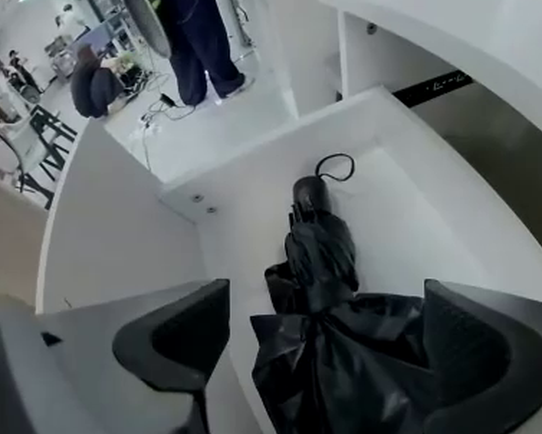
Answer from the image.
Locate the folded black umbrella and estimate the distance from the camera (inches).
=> (327, 358), 5.9 in
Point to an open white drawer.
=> (426, 201)
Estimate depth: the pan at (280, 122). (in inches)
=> I can't spot any pan.
